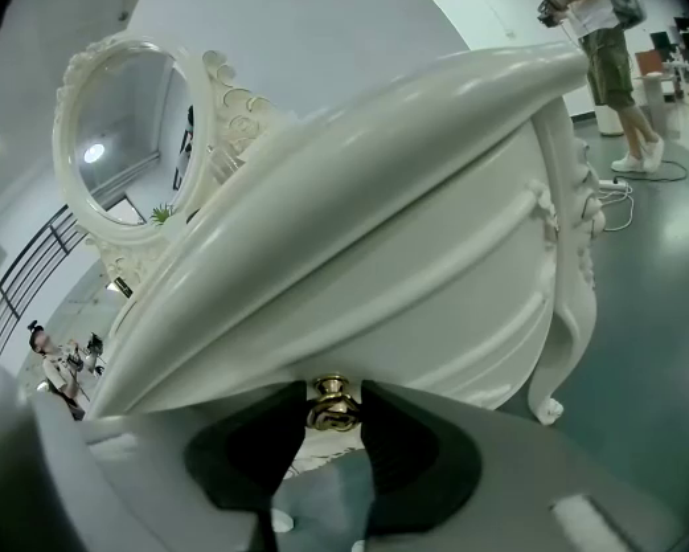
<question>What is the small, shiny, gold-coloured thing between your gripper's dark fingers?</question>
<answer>A drawer knob</answer>
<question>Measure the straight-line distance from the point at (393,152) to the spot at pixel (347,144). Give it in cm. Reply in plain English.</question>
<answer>Close to 1.1 centimeters.</answer>
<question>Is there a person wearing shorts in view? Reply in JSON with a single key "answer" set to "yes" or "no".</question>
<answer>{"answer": "yes"}</answer>
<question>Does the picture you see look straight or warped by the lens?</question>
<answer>Warped, like a wide-angle fisheye</answer>
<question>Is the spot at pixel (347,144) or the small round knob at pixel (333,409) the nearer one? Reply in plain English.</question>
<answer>It's the spot at pixel (347,144).</answer>
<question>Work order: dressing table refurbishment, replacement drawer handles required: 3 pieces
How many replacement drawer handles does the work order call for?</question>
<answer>3 pieces</answer>
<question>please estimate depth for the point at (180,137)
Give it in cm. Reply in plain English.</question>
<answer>The depth is 32.9 centimeters.</answer>
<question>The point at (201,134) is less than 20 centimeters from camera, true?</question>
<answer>no</answer>
